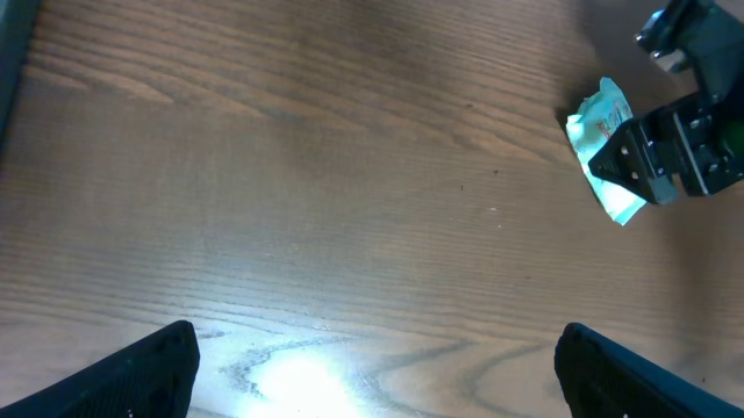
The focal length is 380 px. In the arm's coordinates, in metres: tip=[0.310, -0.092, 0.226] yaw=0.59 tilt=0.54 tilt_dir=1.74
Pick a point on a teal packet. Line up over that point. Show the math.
Teal packet: pixel (602, 112)
Going straight down, the gripper lands at: (309, 256)
Gap right in the picture ≈ 0.269 m
Gap up in the picture ≈ 0.135 m
Picture right, in the arm's axes = (cos(yaw), sin(yaw)) = (cos(0.59), sin(0.59)) = (0.831, 0.556)
Picture up, in the arm's axes = (-sin(yaw), cos(yaw)) = (-0.556, 0.831)
Move = gap right * picture right + gap up * picture up = 0.269 * (0.831, 0.556) + 0.135 * (-0.556, 0.831) = (0.148, 0.262) m
New position = tip + move = (0.310, -0.092) + (0.148, 0.262) = (0.458, 0.170) m
Length of the move = sqrt(0.148^2 + 0.262^2) = 0.301 m
Lined up to begin with (within 0.02 m)? 0.301 >= 0.02, so no
